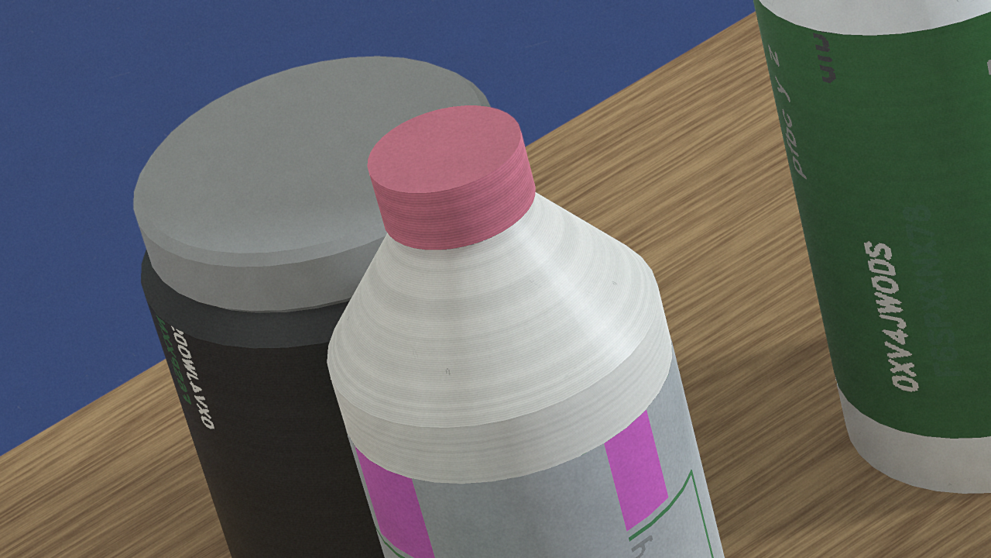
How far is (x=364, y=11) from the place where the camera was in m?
3.17

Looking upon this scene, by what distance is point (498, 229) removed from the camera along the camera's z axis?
0.73m

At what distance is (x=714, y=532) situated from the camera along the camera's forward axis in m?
0.78

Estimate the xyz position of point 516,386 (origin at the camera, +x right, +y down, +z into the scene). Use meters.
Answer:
(0.004, 0.020, 0.732)

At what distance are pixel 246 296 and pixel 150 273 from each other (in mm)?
39

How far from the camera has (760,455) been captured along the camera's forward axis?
86.4cm

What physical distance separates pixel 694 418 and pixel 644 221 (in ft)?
0.28

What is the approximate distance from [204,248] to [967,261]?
157mm

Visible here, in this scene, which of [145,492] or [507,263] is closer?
[507,263]

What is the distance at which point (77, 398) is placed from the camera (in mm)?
2784

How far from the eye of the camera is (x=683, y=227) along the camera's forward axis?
3.109 ft

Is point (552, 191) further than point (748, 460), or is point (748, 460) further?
point (552, 191)

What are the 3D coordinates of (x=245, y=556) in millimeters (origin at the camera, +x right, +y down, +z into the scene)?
(-54, 60, 845)

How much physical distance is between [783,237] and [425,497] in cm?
21.1

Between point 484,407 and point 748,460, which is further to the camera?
point 748,460

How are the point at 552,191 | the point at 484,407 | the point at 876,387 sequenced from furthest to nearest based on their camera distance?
the point at 552,191, the point at 876,387, the point at 484,407

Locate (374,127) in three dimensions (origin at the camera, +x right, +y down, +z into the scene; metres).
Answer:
(-0.026, -0.032, 0.820)

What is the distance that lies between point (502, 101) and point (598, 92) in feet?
0.25

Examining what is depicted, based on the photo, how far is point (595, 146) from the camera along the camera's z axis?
98.8cm

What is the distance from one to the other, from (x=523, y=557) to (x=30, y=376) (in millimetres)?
2102

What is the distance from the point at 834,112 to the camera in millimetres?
790

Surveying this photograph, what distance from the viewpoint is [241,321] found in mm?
799

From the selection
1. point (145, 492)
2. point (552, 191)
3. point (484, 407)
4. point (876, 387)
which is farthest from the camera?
point (552, 191)
